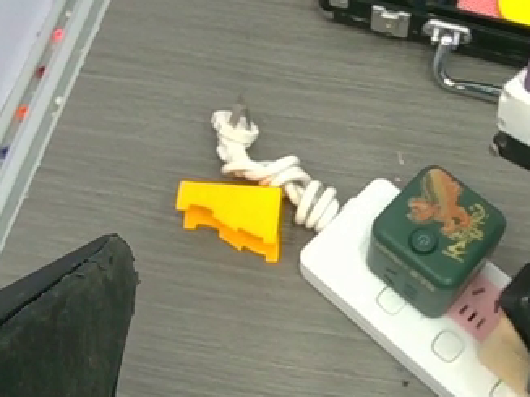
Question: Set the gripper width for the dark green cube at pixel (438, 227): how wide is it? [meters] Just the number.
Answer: 0.058

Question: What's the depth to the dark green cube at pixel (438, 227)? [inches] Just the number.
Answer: 14.6

